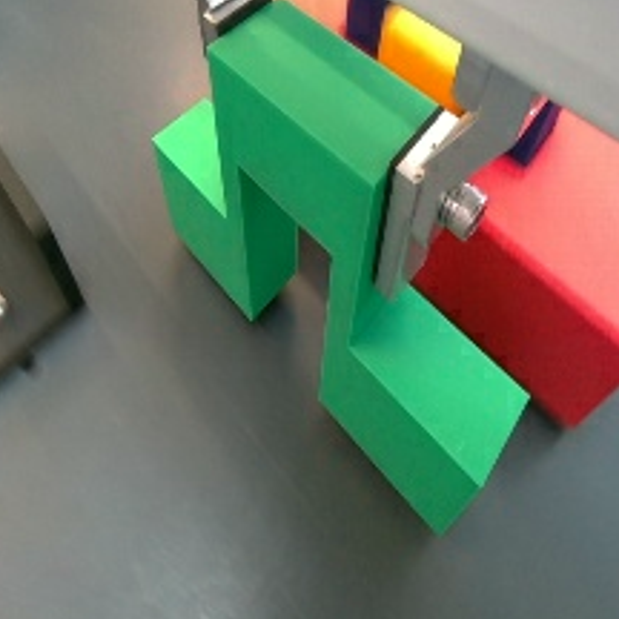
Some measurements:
Question: Of the point at (394, 224) and the point at (333, 408), which one is farther from the camera?
[A] the point at (333, 408)
[B] the point at (394, 224)
Answer: A

Question: Of the point at (597, 471) and the point at (330, 219), which one is farther from the camera?
[A] the point at (597, 471)
[B] the point at (330, 219)
Answer: A

Question: Of the point at (290, 336) and the point at (179, 485), which one is farther from the camera?
[A] the point at (290, 336)
[B] the point at (179, 485)
Answer: A

Question: How far is the point at (497, 342) from me, looking through this camera?
[A] 20 centimetres
[B] 13 centimetres
Answer: A

Question: What is the distance between the point at (290, 336) and the point at (333, 408), measured point to point?
[A] 6 centimetres
[B] 17 centimetres
[C] 4 centimetres
[D] 10 centimetres
Answer: C

